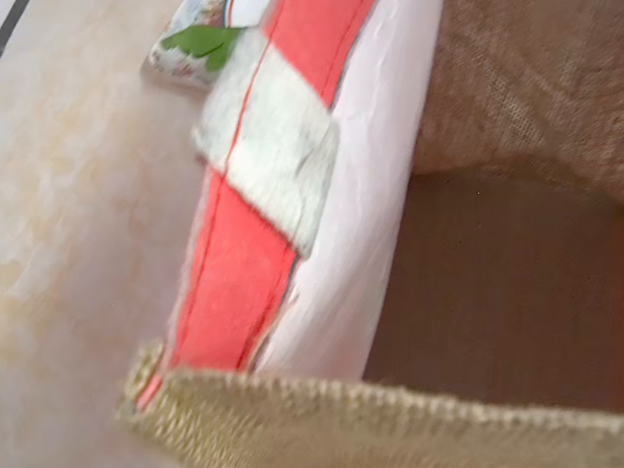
Q1. What is the true 3D distance from the surface at (x=349, y=18) to the surface at (x=302, y=151)?
A1. Approximately 4.9 centimetres.

Q2. The surface at (x=258, y=138) further away than the surface at (x=115, y=228)? (Y/N)
A2. N

Q3. The surface at (x=15, y=430) vs the surface at (x=18, y=234): is the first one farther from the camera? (Y/N)
A3. N

